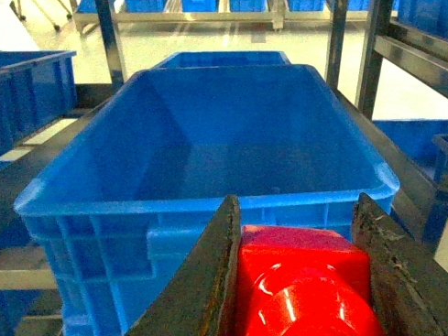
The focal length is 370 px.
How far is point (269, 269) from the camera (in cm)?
7.8
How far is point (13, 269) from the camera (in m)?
0.47
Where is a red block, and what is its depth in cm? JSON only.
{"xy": [304, 278], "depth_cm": 7.4}
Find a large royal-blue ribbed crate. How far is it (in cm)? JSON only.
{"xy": [188, 138], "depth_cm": 73.3}
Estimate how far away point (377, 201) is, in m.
0.31
